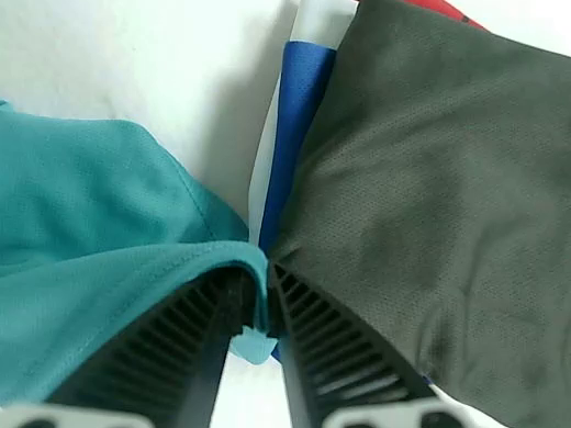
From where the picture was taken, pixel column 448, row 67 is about 19.0 centimetres away.
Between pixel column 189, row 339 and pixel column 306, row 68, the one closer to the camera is pixel column 189, row 339.
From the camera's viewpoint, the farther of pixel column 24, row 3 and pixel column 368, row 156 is pixel column 24, row 3.
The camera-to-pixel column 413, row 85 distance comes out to 18.5 centimetres.
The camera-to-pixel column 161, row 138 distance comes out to 22.6 centimetres.
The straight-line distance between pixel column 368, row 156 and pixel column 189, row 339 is 10.1 centimetres.
